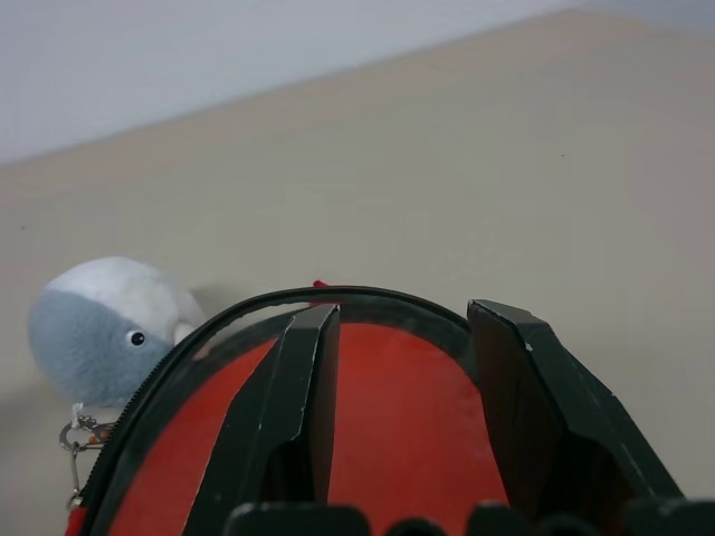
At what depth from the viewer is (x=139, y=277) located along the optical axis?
20.3cm

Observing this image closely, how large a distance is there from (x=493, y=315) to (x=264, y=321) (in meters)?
0.125

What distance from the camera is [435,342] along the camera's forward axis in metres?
0.170

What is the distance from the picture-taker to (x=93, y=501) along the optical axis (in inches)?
5.90

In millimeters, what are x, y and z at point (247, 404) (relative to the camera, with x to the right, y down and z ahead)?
(-15, 20, 65)

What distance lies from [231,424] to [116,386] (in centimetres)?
16.0

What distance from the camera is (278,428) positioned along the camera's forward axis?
6.1 centimetres

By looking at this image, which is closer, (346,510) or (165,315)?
(346,510)

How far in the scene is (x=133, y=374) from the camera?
196 mm

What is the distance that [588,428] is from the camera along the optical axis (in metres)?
0.061

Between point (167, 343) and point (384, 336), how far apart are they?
0.329ft

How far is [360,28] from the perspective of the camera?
590 mm

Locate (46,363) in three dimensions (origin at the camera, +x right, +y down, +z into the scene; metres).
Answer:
(-0.131, 0.041, 0.188)

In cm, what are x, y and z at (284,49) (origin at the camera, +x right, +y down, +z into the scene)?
(-8.8, -29.0, 58.0)

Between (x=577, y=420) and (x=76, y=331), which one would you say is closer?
(x=577, y=420)

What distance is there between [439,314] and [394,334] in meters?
0.020

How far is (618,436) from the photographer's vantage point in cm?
6.1

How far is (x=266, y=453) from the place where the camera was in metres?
0.058

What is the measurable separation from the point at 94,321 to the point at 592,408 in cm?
19.1

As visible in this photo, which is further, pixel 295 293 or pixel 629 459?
pixel 295 293
